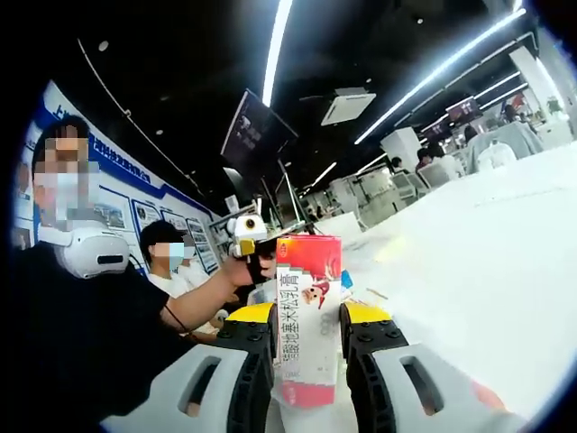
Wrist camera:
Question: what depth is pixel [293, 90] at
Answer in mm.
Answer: It's 2481 millimetres away.

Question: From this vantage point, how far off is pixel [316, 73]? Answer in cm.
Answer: That's 222.8 centimetres.

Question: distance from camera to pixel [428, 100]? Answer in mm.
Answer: I'd say 3662 millimetres.

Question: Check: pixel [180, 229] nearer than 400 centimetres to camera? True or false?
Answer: True.

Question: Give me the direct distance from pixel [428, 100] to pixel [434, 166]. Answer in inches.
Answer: About 141.0 inches.

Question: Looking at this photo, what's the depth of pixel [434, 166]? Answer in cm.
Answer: Around 187.8 centimetres.

